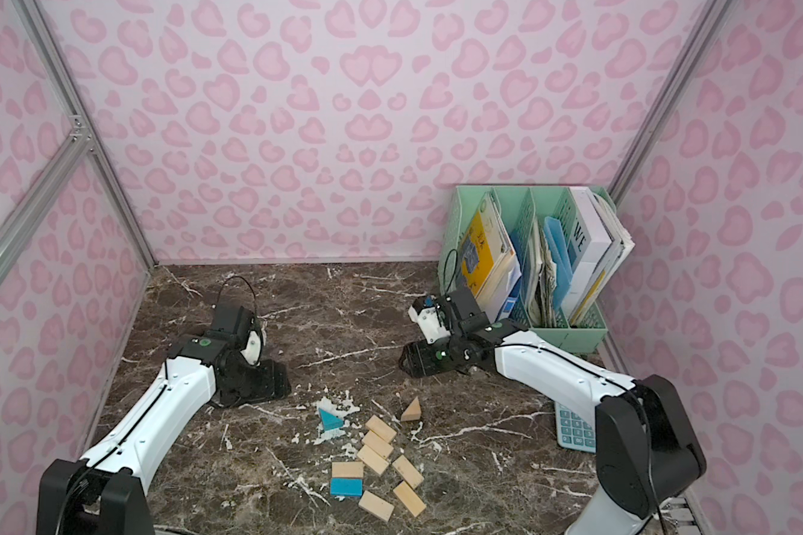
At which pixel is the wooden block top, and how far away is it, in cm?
(375, 425), 92.2 cm
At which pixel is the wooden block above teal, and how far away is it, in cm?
(341, 471), 86.4 cm
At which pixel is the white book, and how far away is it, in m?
(603, 244), 0.903 m
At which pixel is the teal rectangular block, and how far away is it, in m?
(337, 487), 0.844 m
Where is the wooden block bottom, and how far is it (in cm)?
(374, 504), 82.8 cm
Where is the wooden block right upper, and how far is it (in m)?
(401, 464), 0.873 m
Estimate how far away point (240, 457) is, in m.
0.894
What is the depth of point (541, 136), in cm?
100.3
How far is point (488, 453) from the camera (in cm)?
89.6
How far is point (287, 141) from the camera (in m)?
1.007
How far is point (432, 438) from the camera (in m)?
0.915
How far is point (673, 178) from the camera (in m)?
0.946
